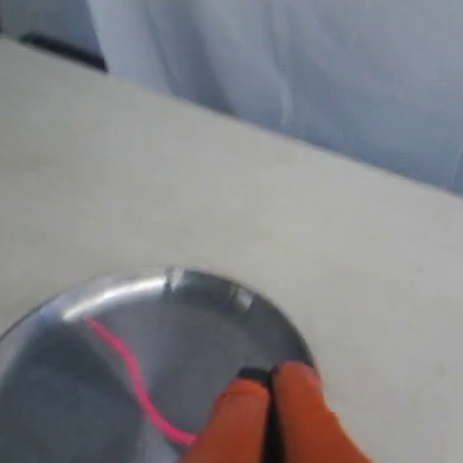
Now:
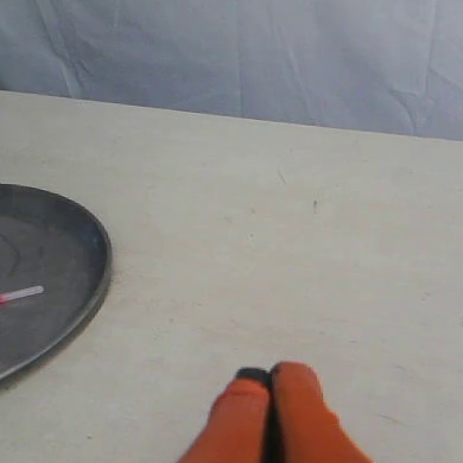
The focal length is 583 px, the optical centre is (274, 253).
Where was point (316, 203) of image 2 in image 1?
out of view
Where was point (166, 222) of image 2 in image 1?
[376, 356]
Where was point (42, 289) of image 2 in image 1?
hidden
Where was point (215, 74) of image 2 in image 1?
[441, 122]
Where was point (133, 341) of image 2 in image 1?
out of view
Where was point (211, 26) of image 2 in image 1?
[450, 75]
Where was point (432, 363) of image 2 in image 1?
out of view
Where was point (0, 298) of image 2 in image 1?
hidden
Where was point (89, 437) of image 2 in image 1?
out of view
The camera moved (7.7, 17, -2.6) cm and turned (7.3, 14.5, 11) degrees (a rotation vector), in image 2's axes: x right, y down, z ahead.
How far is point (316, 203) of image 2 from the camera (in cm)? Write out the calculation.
In image 1: out of view, so can't triangulate
Depth by eye ≈ 54.3 cm
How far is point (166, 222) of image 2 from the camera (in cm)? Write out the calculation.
In image 1: (376, 356)
Lens distortion: small
Without the rotation = (376, 356) rotated by (-7.3, -14.5, -11) degrees = (254, 425)
Parallax in y = 425 - 222 = 203 px
Pixels from centre = 425 - 253 = 172 px
Depth = (focal length × move down - pixels from centre × move ahead) / parallax = (583 × 17 - 172 × (-2.6)) / 203 = (9911 - (-447.2)) / 203 = 10358.2 / 203 = 51.0 cm
